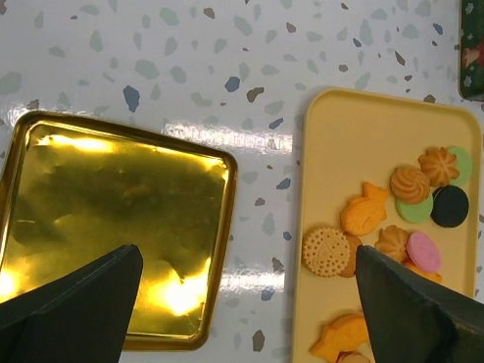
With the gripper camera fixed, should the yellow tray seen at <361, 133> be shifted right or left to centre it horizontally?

Left.

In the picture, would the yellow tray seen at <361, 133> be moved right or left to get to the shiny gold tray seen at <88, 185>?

Left.

